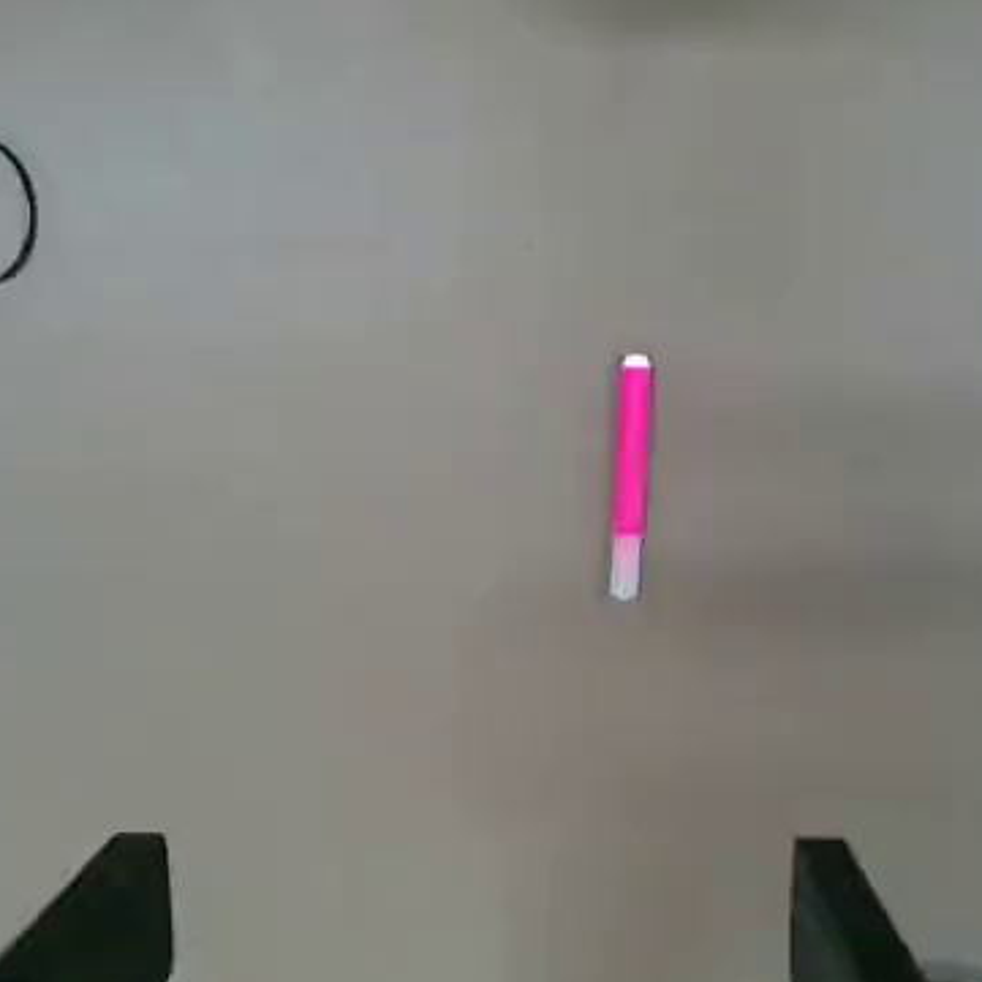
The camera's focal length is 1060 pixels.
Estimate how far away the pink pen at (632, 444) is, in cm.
58.4
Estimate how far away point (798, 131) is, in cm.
54.6
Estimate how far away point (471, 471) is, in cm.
58.4
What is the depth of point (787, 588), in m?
0.595
